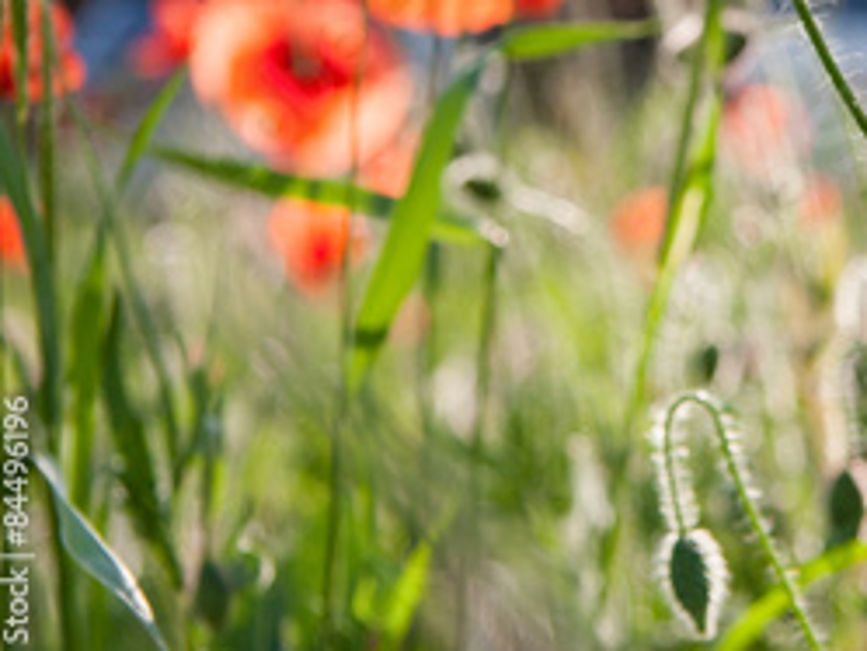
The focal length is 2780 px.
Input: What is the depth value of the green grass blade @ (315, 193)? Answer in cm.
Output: Around 57.6 cm.
